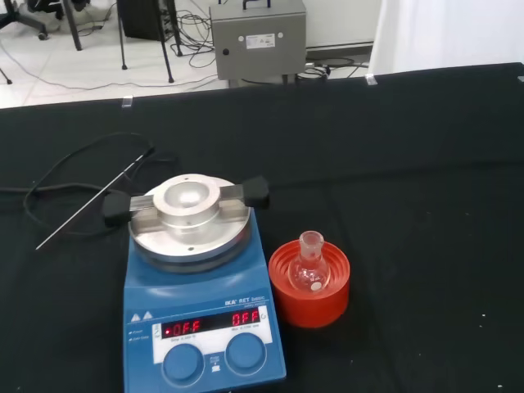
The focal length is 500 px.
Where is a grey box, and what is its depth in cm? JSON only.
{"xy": [259, 41], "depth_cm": 228.1}
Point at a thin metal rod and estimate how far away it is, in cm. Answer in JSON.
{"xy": [141, 157], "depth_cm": 84.6}
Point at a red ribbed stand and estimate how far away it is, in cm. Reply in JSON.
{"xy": [304, 309], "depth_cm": 54.8}
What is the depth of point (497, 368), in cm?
52.0
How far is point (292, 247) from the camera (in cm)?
60.3
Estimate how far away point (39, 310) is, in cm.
60.7
